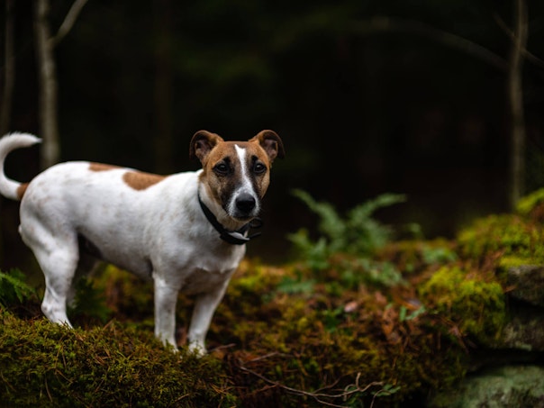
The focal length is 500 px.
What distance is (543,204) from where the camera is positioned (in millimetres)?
5415

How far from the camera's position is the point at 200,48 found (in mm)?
12397

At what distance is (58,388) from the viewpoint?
9.99 feet

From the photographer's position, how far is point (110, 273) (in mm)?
5478

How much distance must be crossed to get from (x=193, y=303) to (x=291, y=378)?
136 centimetres

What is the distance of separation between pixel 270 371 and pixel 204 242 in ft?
3.87

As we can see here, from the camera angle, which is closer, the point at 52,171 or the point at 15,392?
the point at 15,392

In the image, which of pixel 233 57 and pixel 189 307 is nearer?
pixel 189 307

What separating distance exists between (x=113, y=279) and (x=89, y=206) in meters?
1.49

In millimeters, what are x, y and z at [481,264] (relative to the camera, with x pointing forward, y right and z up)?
(5177, 2171, -626)

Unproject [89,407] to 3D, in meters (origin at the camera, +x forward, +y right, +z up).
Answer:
(3.04, -1.12, -1.25)

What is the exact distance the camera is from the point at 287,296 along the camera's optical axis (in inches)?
207

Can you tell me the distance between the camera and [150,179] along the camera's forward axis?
4.36m

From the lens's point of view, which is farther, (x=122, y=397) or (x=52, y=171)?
(x=52, y=171)

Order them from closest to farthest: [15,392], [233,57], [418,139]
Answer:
[15,392] → [233,57] → [418,139]

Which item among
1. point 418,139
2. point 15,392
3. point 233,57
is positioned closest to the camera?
point 15,392

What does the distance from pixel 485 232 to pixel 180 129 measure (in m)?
8.76

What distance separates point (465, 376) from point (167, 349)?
99.8 inches

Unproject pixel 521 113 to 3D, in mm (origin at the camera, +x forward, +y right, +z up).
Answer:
(7710, 3855, 1390)

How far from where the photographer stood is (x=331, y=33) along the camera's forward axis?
12.6m

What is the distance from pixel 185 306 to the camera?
4.84 metres

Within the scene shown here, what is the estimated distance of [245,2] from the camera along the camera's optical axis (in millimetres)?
12609

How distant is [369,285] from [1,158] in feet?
12.7
